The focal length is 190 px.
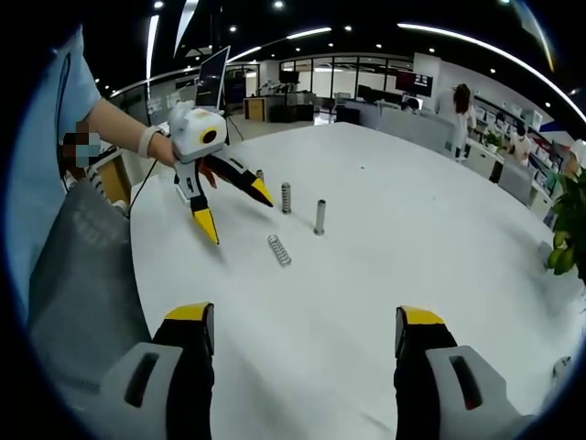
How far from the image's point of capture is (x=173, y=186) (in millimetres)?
442

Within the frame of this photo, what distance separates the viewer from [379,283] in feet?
0.767

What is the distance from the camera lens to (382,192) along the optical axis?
41.7 cm

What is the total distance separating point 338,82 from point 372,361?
6.441 m

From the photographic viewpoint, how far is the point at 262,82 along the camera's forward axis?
497.5cm

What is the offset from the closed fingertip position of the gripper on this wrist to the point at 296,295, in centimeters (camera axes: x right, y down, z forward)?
(-0.9, 2.4, 9.8)

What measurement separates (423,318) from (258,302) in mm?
183

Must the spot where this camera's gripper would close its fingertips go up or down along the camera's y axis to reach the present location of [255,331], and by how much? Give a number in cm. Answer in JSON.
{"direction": "down", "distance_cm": 5.5}

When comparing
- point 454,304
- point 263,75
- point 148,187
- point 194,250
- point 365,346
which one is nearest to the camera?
point 365,346

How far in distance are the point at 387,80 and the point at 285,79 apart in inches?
116.45

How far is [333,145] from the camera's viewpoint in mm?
681

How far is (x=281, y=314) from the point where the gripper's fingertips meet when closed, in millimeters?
91

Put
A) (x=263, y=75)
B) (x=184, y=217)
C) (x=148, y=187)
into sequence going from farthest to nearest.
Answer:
(x=263, y=75) > (x=148, y=187) > (x=184, y=217)

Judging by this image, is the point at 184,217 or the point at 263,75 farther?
the point at 263,75

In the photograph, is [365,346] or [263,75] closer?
[365,346]

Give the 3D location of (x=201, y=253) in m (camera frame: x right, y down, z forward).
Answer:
(-0.152, 0.045, 0.269)

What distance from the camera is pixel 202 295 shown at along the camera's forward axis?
0.704 feet

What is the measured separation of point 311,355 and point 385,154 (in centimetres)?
67.9

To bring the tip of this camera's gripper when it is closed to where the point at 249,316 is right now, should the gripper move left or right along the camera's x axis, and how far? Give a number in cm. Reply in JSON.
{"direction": "left", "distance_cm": 6.3}

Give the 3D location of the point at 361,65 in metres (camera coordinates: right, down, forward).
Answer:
(1.811, -4.745, 4.161)

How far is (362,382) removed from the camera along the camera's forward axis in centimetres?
13.9

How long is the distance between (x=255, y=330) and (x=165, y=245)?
0.735 ft

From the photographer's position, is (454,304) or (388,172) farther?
(388,172)

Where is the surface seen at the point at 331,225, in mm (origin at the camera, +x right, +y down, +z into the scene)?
(53, 1, 324)

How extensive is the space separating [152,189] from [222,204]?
0.959 ft

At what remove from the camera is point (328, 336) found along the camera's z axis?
183 mm

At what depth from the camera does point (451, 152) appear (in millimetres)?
1186
